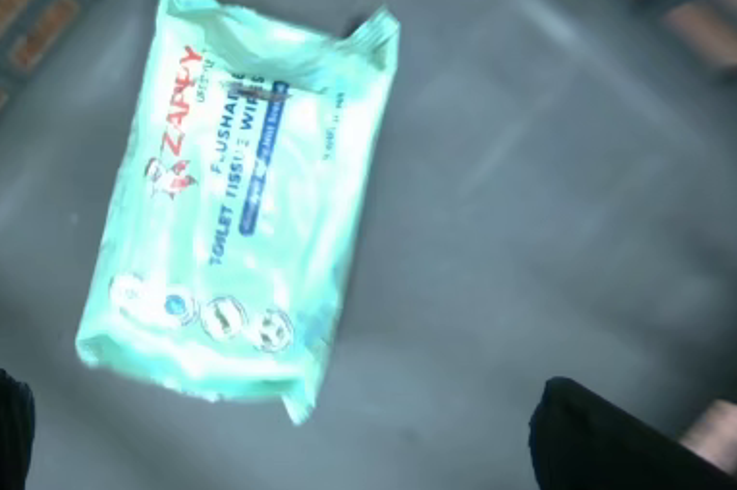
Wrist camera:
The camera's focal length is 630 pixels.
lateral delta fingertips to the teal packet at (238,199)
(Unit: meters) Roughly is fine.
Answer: left: 0.01 meters
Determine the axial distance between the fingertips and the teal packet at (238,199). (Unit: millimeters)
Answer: 101 millimeters
